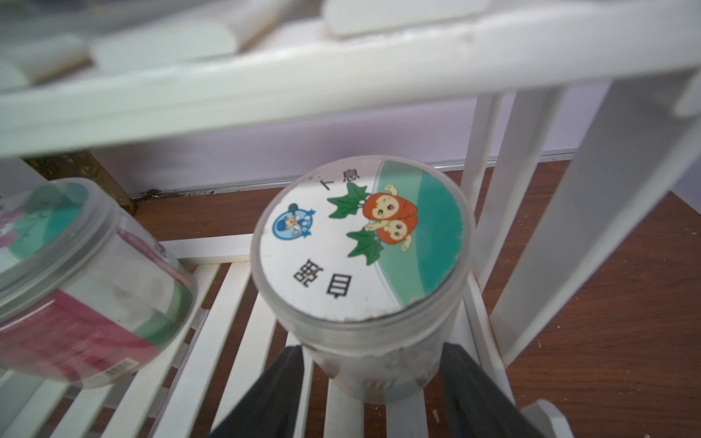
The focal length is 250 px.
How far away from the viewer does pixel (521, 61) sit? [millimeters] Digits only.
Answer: 40
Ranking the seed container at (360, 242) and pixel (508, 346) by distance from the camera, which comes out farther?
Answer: pixel (508, 346)
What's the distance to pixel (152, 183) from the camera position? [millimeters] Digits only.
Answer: 561
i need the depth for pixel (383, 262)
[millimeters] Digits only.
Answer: 77
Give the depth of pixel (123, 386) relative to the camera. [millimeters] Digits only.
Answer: 156
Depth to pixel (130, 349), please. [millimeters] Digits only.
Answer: 147
